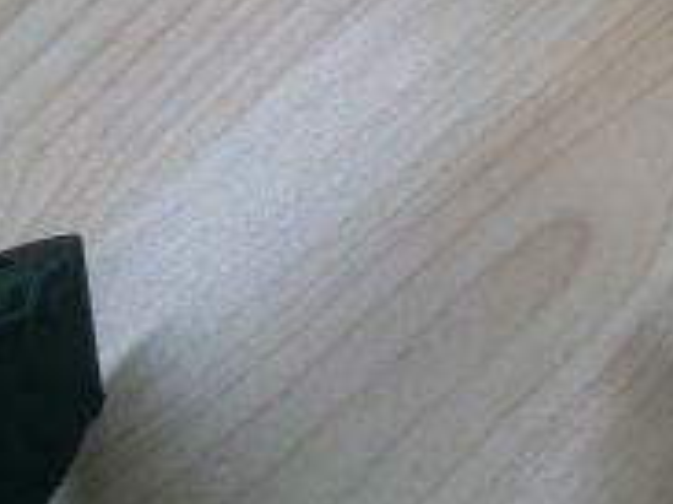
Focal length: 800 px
is the spot at pixel (454, 417) more distant from the lens than the spot at pixel (509, 75)
no
Depth estimate for the spot at pixel (663, 288), please. Tell me briefly.
The depth is 10.8 cm.
Measured from the camera, is the spot at pixel (277, 487) farther than the spot at pixel (457, 171)?
no
